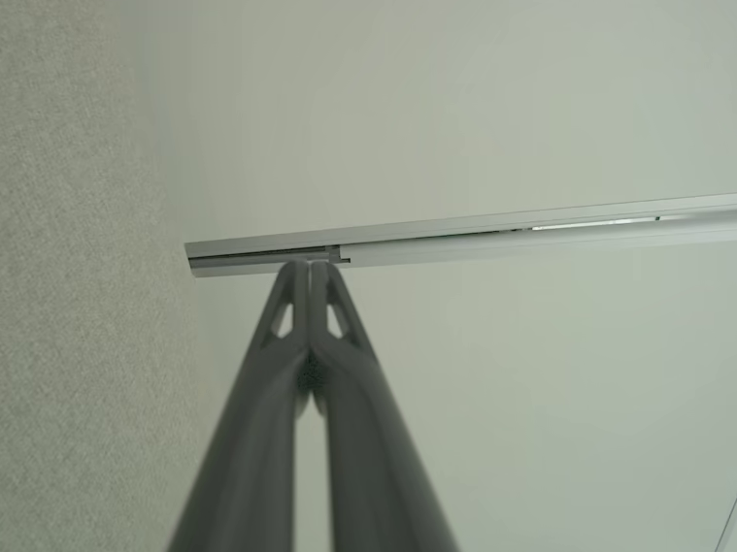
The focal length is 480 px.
lens-to-point at x=701, y=190 distance ... 28 inches
the point at x=235, y=217 z-depth ... 29 inches
nearer to lens (the point at x=460, y=488 / the point at x=91, y=267) ... the point at x=91, y=267
the point at x=5, y=348 camera distance ... 7 inches
the point at x=675, y=545 z distance from camera ... 46 inches
